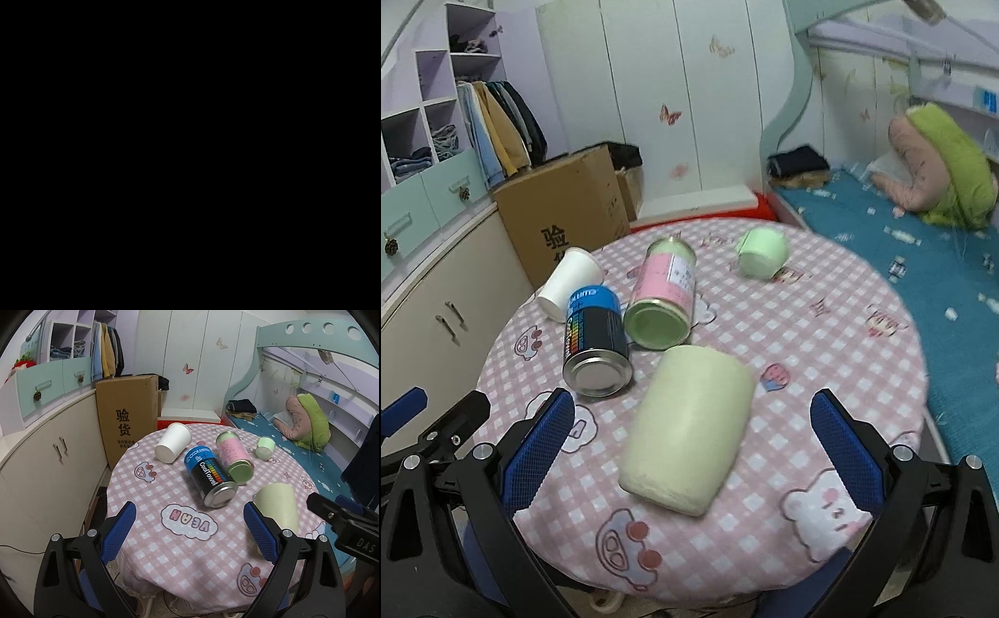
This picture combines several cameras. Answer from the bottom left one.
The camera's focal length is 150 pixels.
- d_depth(pixel (82,531), pixel (224,474)) (mm): 468
- camera-nearest of the pale green cup near (278,508) and pixel (84,433): pale green cup near (278,508)
- camera-to-pixel (276,545) distance (mm): 61
- closer to viewer pixel (269,391) vs pixel (234,342): pixel (234,342)
- real distance the pale green cup near (278,508) to pixel (84,433) (mm): 1067
- straight-line distance pixel (224,474) to pixel (269,391) (mm): 1953
- 3D distance between pixel (71,482) and pixel (82,531) (mm): 353
